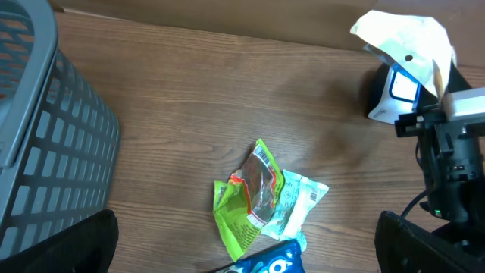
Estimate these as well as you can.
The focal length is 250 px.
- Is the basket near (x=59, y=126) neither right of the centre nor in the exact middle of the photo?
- Yes.
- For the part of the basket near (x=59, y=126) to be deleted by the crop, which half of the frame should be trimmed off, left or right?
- Left.
